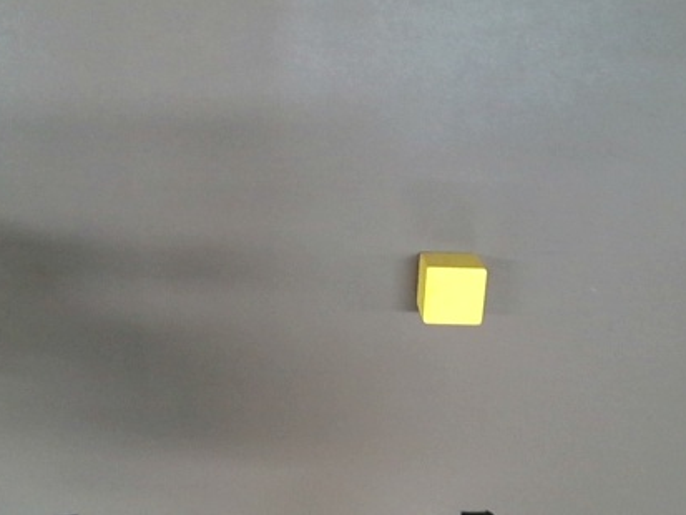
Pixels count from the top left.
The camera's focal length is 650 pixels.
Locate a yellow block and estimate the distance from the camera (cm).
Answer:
(452, 291), 53cm
